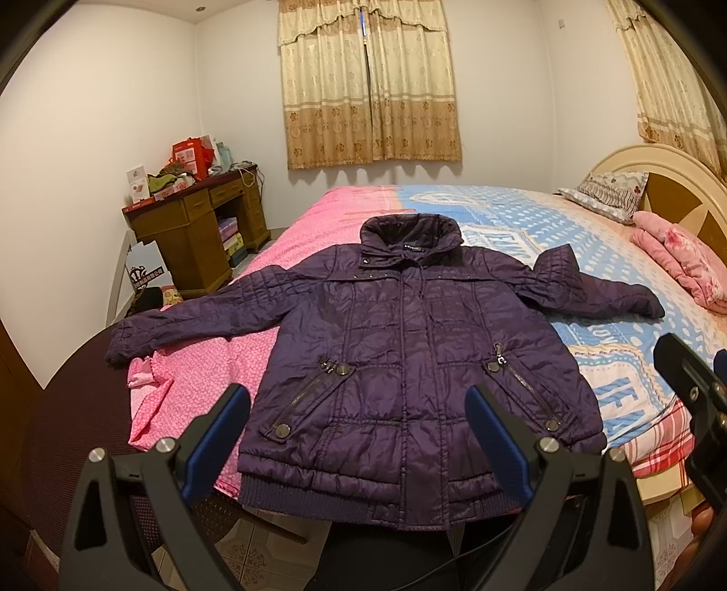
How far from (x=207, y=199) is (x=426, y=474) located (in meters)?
1.822

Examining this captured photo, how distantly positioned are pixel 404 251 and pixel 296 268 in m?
0.246

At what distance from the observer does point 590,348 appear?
12.98 inches

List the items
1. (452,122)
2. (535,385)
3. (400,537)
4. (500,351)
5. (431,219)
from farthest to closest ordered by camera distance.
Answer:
(452,122) → (431,219) → (500,351) → (535,385) → (400,537)

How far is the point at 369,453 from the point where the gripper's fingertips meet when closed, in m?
0.161

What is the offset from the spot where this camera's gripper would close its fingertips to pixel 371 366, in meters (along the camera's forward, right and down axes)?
(0.206, 0.021, 0.032)

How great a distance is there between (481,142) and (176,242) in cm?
231.8

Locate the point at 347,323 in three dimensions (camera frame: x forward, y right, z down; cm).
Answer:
(42.1, -1.0, 1.8)

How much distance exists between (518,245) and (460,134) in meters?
1.709

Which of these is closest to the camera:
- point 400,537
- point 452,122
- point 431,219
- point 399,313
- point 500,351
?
point 400,537

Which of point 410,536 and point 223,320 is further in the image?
point 223,320

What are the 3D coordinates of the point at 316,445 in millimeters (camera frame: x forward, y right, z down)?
(255, -38, 134)

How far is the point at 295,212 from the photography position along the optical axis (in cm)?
235.5

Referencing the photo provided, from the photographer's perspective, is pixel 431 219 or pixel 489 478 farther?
pixel 431 219

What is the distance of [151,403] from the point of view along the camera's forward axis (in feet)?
0.949

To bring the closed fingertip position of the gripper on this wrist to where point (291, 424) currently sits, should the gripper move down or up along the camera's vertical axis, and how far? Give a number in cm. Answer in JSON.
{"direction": "down", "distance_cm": 8.3}

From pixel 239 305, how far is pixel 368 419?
0.318m

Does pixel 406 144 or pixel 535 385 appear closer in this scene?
pixel 535 385

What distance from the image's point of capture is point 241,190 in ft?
6.236

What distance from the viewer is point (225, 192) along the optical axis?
170.6 centimetres

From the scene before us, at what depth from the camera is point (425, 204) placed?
993 mm

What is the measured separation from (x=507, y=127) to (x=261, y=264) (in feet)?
7.335

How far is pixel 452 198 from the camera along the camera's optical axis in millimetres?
1084

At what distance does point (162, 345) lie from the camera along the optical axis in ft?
1.249

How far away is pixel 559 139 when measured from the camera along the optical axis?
1479 millimetres

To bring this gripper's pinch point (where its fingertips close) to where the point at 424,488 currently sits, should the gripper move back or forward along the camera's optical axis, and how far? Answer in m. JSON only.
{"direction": "forward", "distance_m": 0.106}

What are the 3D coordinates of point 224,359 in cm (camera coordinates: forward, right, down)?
(36.9, -18.8, 6.9)
